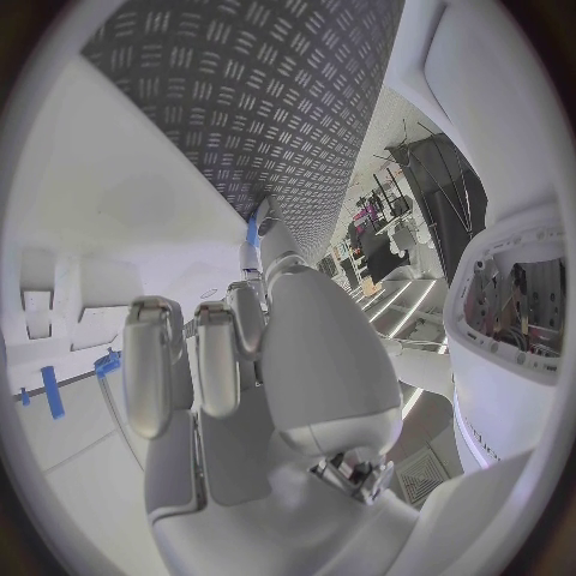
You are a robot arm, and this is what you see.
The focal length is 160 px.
How much distance separates the camera from the point at [161, 243]? I need it in mm. Roughly is fine. Return JSON.
Answer: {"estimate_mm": 86}
How much distance separates the camera from the point at [269, 187]? I need it in mm. Roughly is fine. Return JSON.
Answer: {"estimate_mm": 109}
How much distance separates the camera from the point at [211, 232]? I need it in mm. Roughly is fine. Return JSON.
Answer: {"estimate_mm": 111}
